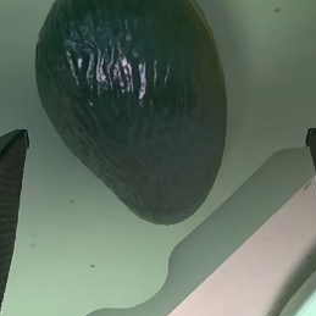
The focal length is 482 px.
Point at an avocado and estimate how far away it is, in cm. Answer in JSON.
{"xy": [132, 105], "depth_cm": 14.1}
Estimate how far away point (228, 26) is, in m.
0.182
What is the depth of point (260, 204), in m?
0.197
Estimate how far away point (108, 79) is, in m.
0.139
